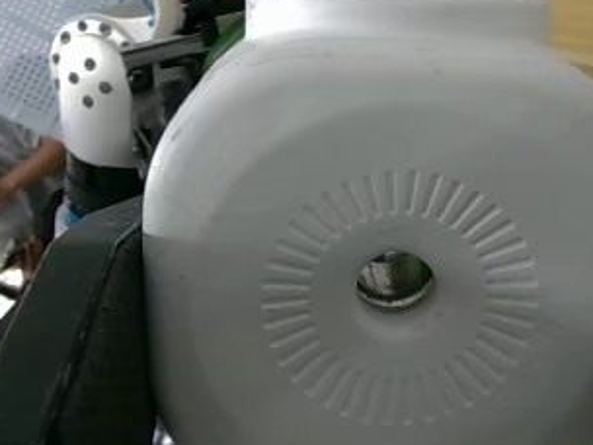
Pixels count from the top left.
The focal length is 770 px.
Input: depth of pixel (262, 108)
Measure in inches. Roughly is fine.
Output: 3in
Input: How far away does pixel (135, 344) sit from the point where this was shot in inches? Roughly is fine.
Output: 3in
Input: How far does pixel (65, 102) lie from the point of view of this shot in inches? Roughly is fine.
Output: 14in
Input: At what distance from the camera does pixel (570, 162) appear in inches? Roughly is fine.
Output: 3in
